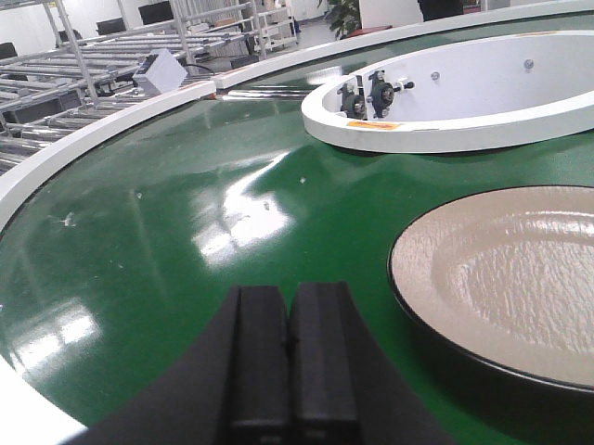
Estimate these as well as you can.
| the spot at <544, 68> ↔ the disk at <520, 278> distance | 81.7 cm |
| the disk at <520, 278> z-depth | 31.7 cm |
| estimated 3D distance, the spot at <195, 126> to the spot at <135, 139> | 13.3 cm |
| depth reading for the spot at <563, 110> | 54.5 cm |
